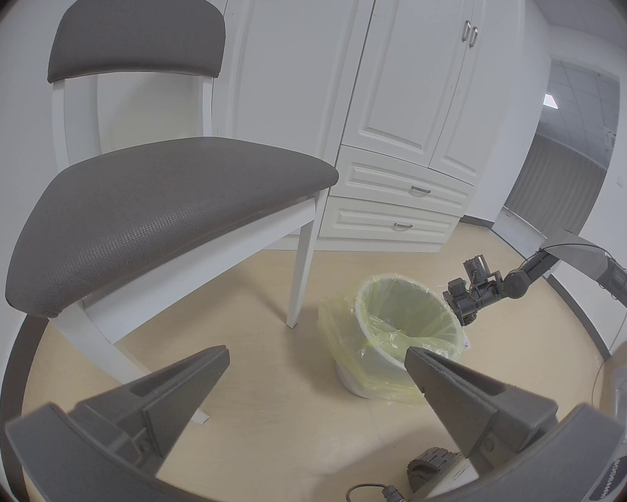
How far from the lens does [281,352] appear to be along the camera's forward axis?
0.465 meters

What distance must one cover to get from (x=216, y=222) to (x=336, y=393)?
1.540 ft

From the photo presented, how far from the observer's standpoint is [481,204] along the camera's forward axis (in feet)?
5.438

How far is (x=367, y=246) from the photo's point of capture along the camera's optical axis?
90.4 cm

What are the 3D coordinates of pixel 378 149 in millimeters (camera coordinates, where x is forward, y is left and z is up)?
(615, -224, 357)

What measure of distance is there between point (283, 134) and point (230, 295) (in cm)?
52.3

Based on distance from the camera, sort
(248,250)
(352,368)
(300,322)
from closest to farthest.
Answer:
(248,250), (352,368), (300,322)

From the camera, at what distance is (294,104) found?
1.585 ft

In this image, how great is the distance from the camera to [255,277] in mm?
664

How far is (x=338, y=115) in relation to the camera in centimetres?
52.6

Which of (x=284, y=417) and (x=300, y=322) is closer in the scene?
(x=284, y=417)

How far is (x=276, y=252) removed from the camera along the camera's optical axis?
0.799 metres

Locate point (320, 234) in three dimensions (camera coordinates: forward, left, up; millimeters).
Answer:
(804, -27, 69)

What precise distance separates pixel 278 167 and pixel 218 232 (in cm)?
10.7

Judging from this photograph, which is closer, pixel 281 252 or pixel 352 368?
pixel 352 368

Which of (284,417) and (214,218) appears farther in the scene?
(284,417)

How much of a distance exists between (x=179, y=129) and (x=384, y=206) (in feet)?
2.559

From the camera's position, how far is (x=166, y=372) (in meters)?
0.056

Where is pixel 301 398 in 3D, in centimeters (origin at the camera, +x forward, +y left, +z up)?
(38.0, 2.9, -34.0)

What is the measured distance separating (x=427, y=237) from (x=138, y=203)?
1.122 meters

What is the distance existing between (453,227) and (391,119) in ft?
2.371

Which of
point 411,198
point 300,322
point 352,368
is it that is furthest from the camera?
point 411,198

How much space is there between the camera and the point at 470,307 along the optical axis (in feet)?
1.309
